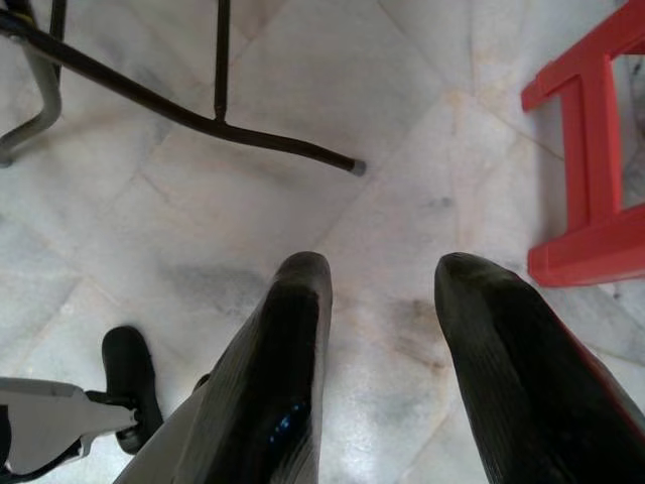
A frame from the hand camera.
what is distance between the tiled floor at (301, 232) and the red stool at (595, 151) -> 429 mm
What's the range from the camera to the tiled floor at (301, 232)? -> 675 mm
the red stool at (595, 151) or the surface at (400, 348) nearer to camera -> the red stool at (595, 151)
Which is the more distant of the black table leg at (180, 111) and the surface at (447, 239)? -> the surface at (447, 239)
